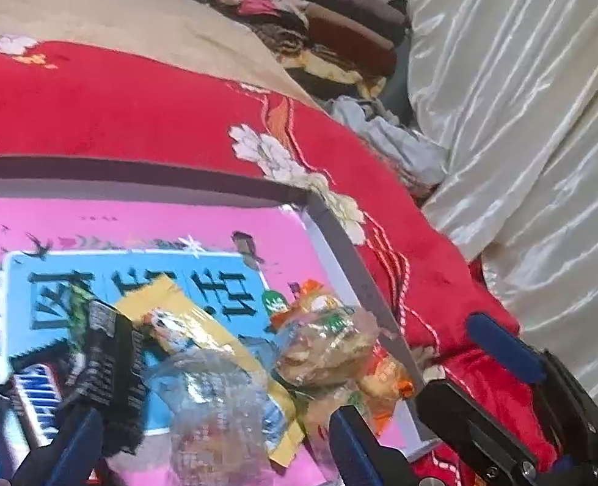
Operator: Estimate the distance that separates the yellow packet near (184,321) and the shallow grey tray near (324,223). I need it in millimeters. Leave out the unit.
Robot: 177
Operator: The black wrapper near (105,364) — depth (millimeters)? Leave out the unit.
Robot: 126
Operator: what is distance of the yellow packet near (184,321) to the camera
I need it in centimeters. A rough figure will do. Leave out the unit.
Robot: 17
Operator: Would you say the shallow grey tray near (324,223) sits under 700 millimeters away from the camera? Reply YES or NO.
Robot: YES
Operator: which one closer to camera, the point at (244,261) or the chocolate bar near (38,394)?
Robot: chocolate bar near (38,394)
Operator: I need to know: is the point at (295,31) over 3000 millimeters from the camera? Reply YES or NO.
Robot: NO
